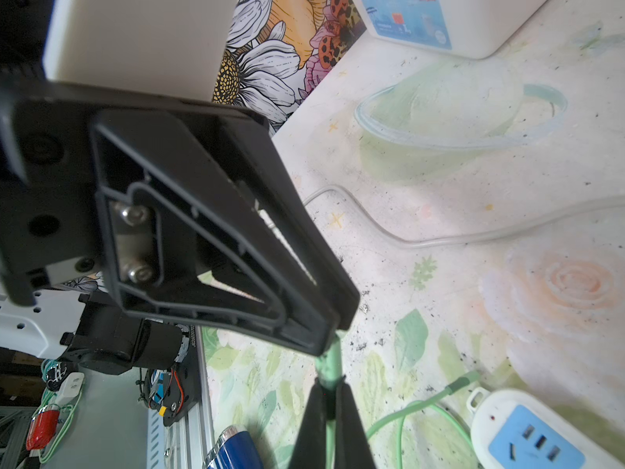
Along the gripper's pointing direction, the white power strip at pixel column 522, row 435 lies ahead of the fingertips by 3.1 cm.
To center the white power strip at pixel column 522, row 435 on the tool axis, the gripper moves 11.3 cm right and 7.6 cm down.
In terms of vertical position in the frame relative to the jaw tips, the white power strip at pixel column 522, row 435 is further down.
